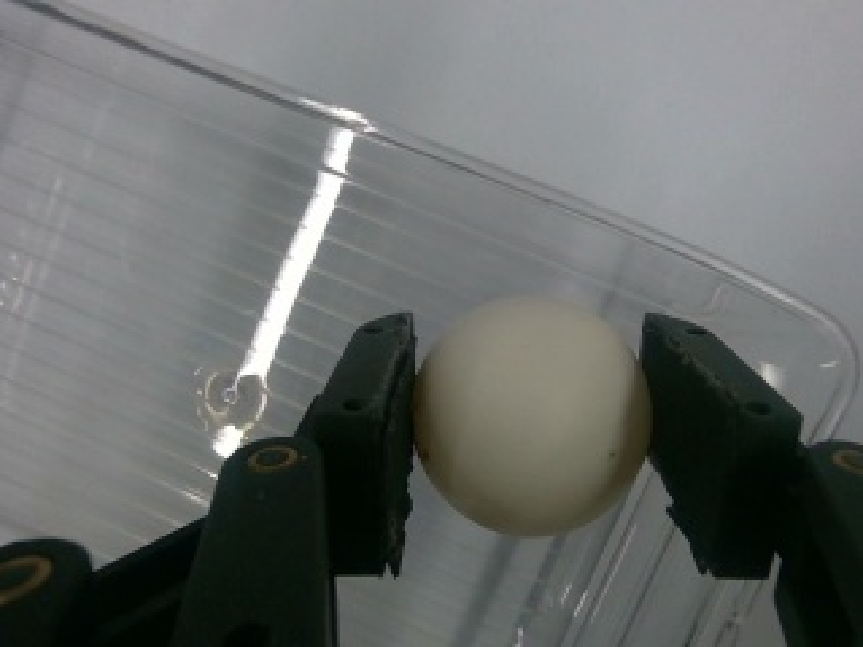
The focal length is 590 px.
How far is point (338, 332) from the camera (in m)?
0.19
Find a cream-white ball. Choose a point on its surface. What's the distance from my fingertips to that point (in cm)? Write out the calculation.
Where the fingertips would meet: pixel (527, 362), depth ≈ 11.4 cm
Cream-white ball: pixel (532, 413), depth ≈ 7.6 cm
Ahead = object depth - fingertip depth = 7.6 - 11.4 = -3.8 cm
Right of the fingertips ≈ -0.2 cm
Down from the fingertips ≈ 0.4 cm
Straight-line distance = √(ahead² + right² + down²) = √((-3.8)² + (-0.2)² + 0.4²) = 3.8 cm
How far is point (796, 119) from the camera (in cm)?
17.4
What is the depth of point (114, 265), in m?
0.19
